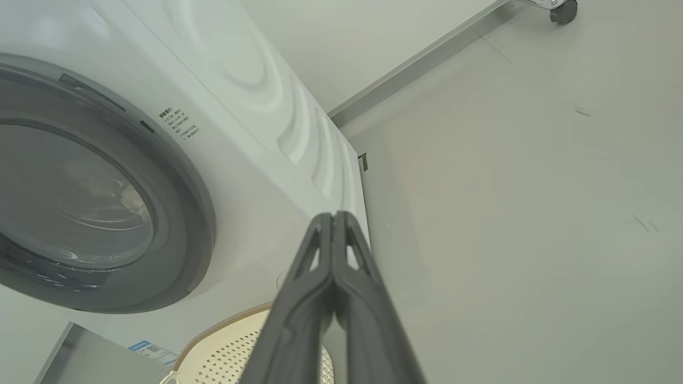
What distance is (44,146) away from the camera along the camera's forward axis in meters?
0.49

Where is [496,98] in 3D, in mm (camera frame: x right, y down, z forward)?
(352, -214, 823)

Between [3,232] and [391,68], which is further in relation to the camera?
[391,68]

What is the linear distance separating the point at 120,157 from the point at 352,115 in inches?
32.62

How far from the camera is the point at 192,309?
700 mm

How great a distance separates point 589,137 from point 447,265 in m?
0.32

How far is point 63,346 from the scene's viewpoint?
140.1cm

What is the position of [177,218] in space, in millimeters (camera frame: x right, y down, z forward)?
(-227, 37, 499)

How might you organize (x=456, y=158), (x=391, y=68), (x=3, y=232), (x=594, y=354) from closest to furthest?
(x=594, y=354), (x=3, y=232), (x=456, y=158), (x=391, y=68)

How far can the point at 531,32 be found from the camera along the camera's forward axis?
0.92 metres

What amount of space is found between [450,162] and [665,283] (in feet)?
1.37

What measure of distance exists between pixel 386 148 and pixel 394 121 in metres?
0.12

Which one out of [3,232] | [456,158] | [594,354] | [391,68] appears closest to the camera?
[594,354]

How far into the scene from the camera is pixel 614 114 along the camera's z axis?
607 millimetres

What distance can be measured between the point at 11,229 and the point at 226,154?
0.41 meters

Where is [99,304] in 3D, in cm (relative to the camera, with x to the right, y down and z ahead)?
(-42.3, 19.8, 63.2)

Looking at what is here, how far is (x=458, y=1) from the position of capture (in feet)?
3.19

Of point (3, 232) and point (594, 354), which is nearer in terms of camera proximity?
point (594, 354)

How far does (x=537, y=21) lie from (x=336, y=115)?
611 mm

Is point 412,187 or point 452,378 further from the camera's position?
point 412,187

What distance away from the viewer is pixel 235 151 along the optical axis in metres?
0.47

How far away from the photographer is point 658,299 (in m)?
0.41

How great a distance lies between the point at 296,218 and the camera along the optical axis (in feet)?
1.81
